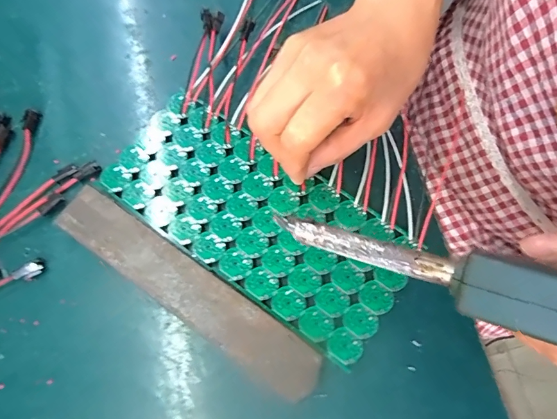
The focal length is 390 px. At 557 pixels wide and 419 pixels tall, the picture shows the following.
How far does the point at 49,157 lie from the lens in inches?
11.82

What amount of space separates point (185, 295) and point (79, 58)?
22.4 cm

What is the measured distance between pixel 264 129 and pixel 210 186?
0.221ft

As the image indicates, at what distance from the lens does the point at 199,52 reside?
0.316 meters

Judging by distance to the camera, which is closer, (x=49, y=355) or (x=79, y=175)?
(x=49, y=355)

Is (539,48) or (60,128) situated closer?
(539,48)

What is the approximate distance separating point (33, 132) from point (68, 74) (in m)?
0.057

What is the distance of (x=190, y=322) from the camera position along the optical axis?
24.8cm

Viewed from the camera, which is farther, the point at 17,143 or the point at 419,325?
the point at 17,143

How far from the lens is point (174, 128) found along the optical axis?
297 mm

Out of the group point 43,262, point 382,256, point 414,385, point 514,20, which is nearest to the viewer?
point 382,256

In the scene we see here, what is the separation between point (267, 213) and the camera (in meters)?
0.275

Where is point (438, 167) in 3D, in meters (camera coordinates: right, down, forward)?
(0.137, -0.036, 0.337)

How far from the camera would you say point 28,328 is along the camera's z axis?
264 millimetres

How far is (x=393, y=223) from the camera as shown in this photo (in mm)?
270

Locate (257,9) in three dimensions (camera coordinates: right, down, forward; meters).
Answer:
(-0.018, -0.168, 0.332)

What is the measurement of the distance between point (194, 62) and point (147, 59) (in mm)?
41

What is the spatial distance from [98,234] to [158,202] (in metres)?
0.045

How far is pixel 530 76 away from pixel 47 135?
13.14 inches

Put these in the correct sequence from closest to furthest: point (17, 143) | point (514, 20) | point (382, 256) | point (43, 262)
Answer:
point (382, 256)
point (514, 20)
point (43, 262)
point (17, 143)

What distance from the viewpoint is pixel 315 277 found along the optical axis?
261 millimetres

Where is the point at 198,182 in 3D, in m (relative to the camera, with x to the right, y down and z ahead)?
(-0.058, -0.019, 0.283)

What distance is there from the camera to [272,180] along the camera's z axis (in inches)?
11.10
